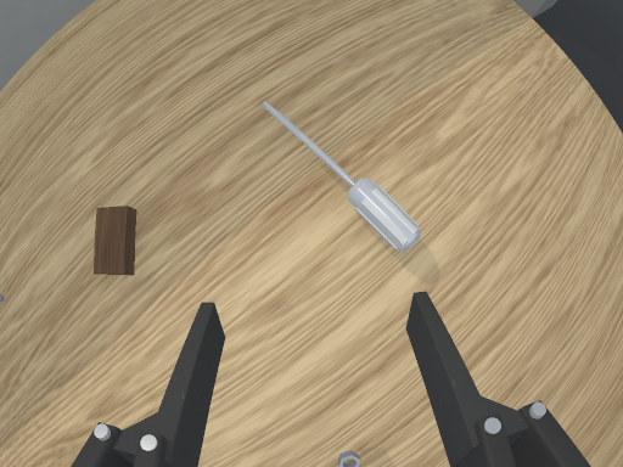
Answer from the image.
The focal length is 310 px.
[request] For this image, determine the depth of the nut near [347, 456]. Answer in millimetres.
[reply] 159 mm
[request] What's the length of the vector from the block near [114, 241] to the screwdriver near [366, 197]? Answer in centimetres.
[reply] 15.7 cm
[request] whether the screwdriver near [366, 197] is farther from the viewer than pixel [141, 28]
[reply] no
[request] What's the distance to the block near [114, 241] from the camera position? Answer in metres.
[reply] 0.165 m
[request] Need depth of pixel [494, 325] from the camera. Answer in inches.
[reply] 7.1 in
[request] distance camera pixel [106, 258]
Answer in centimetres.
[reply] 16.3 cm
